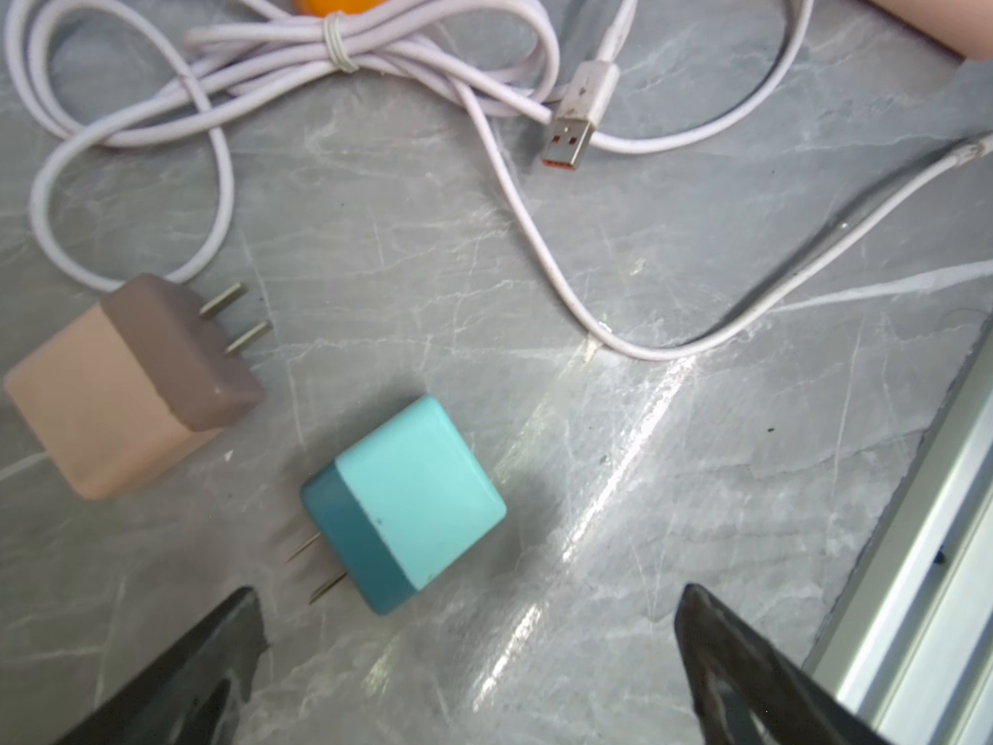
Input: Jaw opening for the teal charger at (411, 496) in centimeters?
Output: 4.4 cm.
